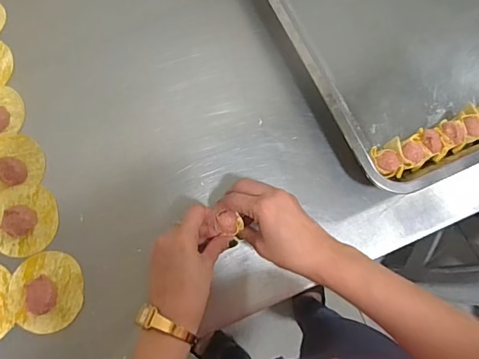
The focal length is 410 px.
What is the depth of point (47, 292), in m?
0.44
